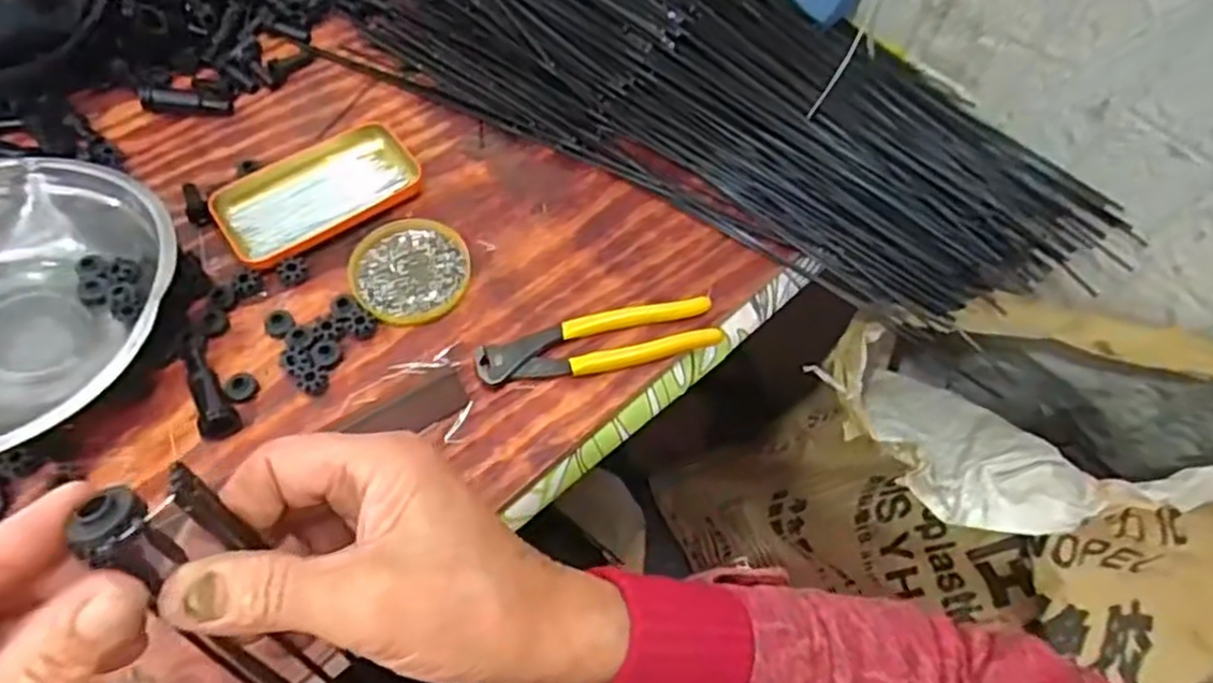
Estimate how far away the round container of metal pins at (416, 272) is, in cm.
54.5
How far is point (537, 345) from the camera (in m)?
0.497
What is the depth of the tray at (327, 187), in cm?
56.2
